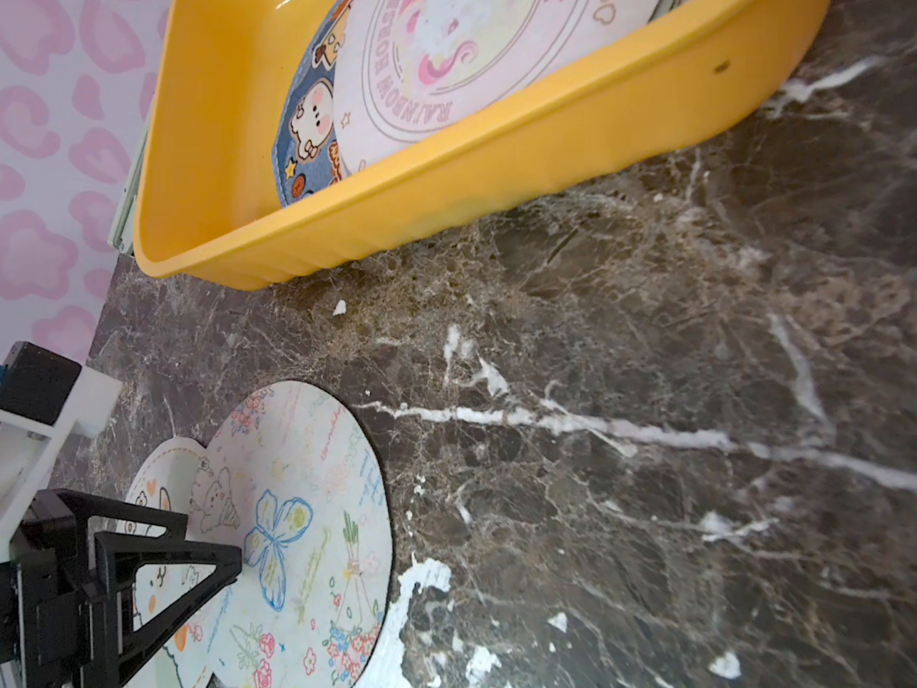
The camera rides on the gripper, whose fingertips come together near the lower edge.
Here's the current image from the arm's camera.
Operator: How should I move, left or right, to get my gripper in line with the blue coaster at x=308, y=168?
Robot: Pretty sure it's left.
Operator: Robot, how far up or down in your own frame do you need to shift to line up with the blue coaster (inches)?
Robot: That's 2.8 inches up, gripper frame.
Operator: what's the forward distance to the blue coaster from the fingertips along the gripper's axis
(Unit: inches)
Robot: About 10.6 inches, forward only.
